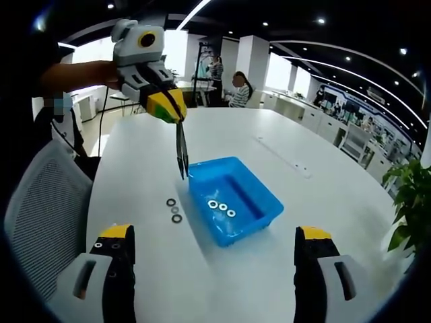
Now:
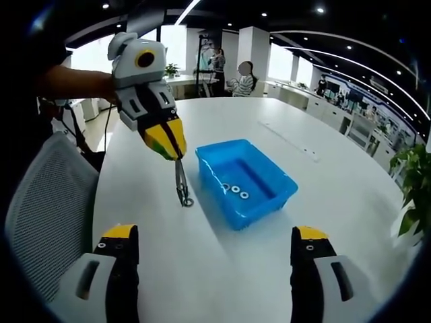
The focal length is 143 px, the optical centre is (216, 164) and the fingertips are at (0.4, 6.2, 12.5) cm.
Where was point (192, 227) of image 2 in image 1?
[180, 242]
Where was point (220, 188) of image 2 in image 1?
[207, 205]
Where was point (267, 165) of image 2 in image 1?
[255, 185]
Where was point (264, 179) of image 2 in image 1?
[252, 197]
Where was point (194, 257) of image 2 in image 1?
[182, 270]
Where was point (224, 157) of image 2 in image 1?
[214, 174]
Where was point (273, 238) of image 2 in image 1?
[257, 255]
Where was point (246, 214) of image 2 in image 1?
[231, 234]
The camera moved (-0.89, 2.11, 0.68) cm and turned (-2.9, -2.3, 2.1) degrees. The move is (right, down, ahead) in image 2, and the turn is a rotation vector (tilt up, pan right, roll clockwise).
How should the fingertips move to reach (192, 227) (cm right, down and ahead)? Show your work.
In image 1: (180, 242)
Lens distortion: too large to triangulate
Depth ≈ 20.1 cm
Right of the camera ≈ -3.6 cm
Down from the camera ≈ 9.6 cm
Offset = (right, down, depth) − fingertips = (-3.6, 9.6, 20.1) − (0.4, 6.2, 12.5) = (-4.0, 3.4, 7.6) cm
Would the fingertips close on that exact spot? no
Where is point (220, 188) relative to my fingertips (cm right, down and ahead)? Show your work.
In image 1: (207, 205)
Lens distortion: too large to triangulate
Depth ≈ 20.2 cm
Right of the camera = (x − centre x) × depth / focal length = (220 − 216) × 20.2 / 143 = 0.6 cm
Down from the camera = (y − centre y) × depth / focal length = (188 − 164) × 20.2 / 143 = 3.4 cm
Offset = (right, down, depth) − fingertips = (0.6, 3.4, 20.2) − (0.4, 6.2, 12.5) = (0.2, -2.8, 7.7) cm
Would the fingertips close on that exact spot? no
